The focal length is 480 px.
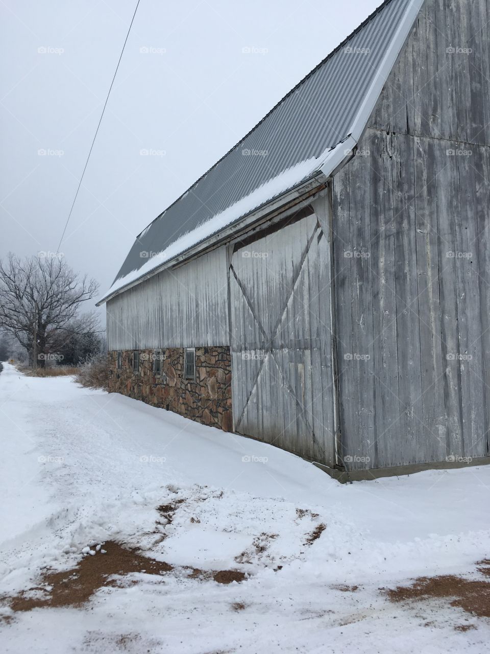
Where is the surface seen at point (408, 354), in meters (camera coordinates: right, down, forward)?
(2.21, 0.37, 6.54)

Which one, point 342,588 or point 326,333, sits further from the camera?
point 326,333

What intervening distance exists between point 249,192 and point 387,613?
23.0ft

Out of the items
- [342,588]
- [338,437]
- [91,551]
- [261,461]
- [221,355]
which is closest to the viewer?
[342,588]

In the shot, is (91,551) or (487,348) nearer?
(91,551)

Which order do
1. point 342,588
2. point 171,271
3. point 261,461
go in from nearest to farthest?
point 342,588, point 261,461, point 171,271

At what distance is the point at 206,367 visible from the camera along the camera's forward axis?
401 inches

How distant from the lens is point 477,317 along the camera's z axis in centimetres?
715

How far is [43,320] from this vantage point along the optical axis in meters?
47.5

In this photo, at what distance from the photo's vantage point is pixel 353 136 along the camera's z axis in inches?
234

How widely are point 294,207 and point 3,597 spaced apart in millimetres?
5653

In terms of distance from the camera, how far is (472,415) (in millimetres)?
6949

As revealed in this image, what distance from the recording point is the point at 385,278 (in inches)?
256

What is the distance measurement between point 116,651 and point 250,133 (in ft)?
35.0

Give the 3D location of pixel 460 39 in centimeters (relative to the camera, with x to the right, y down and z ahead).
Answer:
(322, -430, 721)

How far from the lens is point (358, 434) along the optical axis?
6.14 meters

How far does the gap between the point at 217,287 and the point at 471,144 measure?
5008 millimetres

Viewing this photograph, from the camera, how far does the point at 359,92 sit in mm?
6523

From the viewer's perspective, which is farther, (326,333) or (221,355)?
(221,355)

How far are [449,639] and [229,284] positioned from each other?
695cm

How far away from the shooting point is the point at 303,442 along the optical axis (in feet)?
22.3

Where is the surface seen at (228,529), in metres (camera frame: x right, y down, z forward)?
(-0.16, 1.98, 4.72)

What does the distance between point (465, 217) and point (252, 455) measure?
480cm
